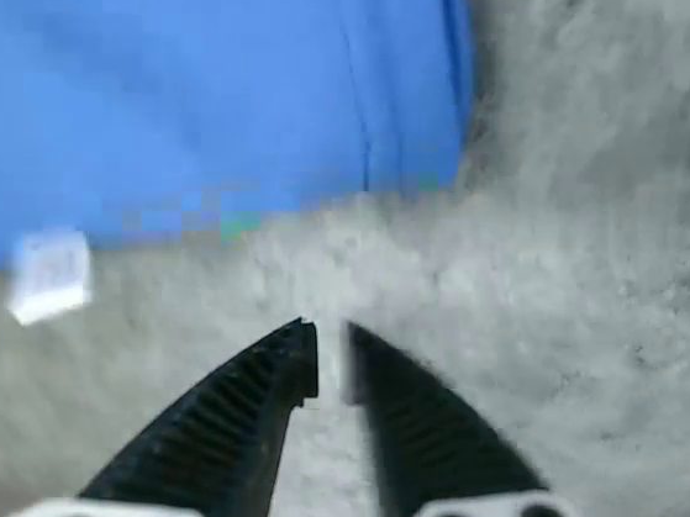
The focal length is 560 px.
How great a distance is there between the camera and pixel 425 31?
0.11m

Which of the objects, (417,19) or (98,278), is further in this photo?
(98,278)

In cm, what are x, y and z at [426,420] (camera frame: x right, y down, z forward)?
(1.5, 2.9, 10.0)

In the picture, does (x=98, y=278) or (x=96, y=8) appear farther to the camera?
(x=98, y=278)

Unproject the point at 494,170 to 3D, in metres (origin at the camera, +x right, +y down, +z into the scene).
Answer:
(0.035, -0.021, 0.132)

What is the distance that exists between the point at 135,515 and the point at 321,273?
83 mm

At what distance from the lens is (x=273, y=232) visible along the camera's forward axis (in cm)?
14.3

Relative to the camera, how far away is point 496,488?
0.272 feet

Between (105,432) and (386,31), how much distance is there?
0.15 meters

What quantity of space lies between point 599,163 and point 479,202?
28 mm

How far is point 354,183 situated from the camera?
0.432ft

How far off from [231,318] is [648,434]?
0.13m

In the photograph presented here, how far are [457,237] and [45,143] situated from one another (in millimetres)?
100

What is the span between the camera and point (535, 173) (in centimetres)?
13.1

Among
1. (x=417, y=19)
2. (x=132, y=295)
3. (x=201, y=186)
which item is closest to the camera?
(x=417, y=19)

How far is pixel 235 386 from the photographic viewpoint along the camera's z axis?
0.11 m

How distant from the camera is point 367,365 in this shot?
0.390ft

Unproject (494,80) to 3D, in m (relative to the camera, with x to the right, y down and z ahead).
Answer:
(0.032, -0.038, 0.121)

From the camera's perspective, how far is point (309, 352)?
12.7cm

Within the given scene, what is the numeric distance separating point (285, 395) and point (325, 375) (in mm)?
54

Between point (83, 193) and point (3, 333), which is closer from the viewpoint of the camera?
point (83, 193)

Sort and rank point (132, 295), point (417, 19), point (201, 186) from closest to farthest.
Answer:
point (417, 19)
point (201, 186)
point (132, 295)

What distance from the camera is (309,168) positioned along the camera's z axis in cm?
13.0
